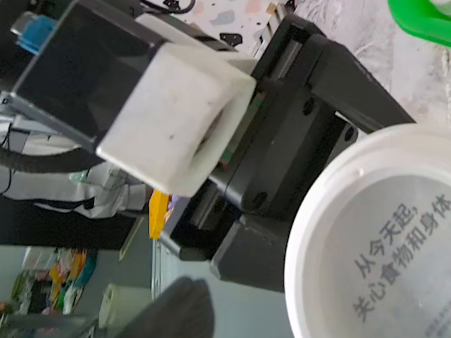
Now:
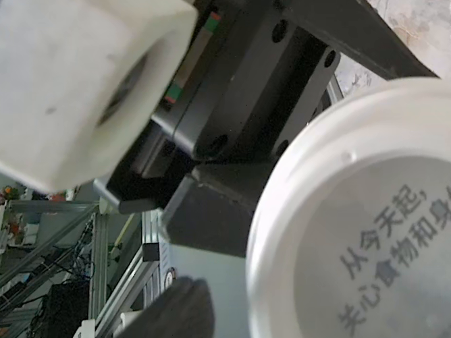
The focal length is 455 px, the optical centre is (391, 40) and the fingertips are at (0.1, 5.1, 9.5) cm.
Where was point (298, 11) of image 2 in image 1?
[324, 88]
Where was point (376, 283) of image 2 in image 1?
[381, 281]
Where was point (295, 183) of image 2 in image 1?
[320, 195]
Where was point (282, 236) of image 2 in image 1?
[311, 232]
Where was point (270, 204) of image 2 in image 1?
[302, 214]
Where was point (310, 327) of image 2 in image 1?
[332, 314]
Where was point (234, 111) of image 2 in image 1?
[272, 173]
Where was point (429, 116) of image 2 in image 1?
[418, 146]
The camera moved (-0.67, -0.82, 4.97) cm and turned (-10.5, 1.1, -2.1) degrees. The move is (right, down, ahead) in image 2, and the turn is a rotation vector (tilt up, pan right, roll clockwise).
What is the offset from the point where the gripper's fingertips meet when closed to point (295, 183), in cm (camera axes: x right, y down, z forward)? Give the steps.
Same point in image 1: (320, 195)
Lens distortion: small, but non-square pixels can throw off triangulation
Estimated depth ~ 8.6 cm
Right of the camera ~ -1.8 cm
Down from the camera ~ 2.5 cm
From the fingertips = (right, down, depth) - fingertips = (-1.8, 2.5, 8.6) - (0.1, 5.1, 9.5) = (-1.9, -2.6, -0.9) cm
Would closing now pinch that exact spot? no
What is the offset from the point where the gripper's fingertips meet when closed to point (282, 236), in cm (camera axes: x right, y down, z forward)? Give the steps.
Same point in image 1: (311, 232)
Lens distortion: small
With the camera's turn undone = (311, 232) rotated by (10.5, -1.1, 2.1) degrees = (302, 137)
Disparity in y = 137 - 236 = -99 px
Pixels from centre = 137 - 40 = 97 px
Depth = (focal length * move down - pixels from centre * move ahead) / disparity = (455 * (-0.82) - 97 * 4.97) / (-99) = (-373.1 - 482.09) / (-99) = -855.19 / (-99) = 8.6 cm
Right of the camera ~ -2.1 cm
Down from the camera ~ 3.5 cm
From the fingertips = (right, down, depth) - fingertips = (-2.1, 3.5, 8.6) - (0.1, 5.1, 9.5) = (-2.2, -1.6, -0.9) cm
Would closing now pinch that exact spot? maybe
